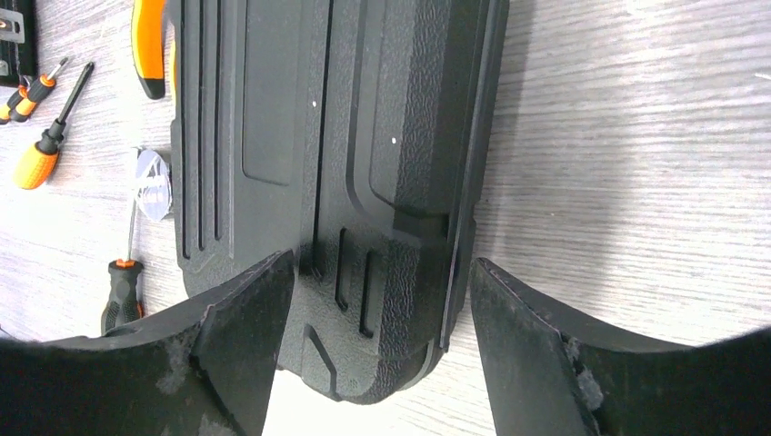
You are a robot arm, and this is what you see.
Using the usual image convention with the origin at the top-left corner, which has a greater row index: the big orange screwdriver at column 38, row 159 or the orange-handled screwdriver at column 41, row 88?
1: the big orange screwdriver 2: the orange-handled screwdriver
1
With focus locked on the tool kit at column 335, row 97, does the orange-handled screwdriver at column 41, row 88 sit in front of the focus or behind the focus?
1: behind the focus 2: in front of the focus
1
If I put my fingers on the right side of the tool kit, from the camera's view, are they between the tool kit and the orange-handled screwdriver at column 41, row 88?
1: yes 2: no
2
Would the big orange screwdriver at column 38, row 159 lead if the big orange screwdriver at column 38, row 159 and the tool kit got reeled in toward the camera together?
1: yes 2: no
2
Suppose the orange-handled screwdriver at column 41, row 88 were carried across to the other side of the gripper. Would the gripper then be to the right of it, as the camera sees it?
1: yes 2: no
2
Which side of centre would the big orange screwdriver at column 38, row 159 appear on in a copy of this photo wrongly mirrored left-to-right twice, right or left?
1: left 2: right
1
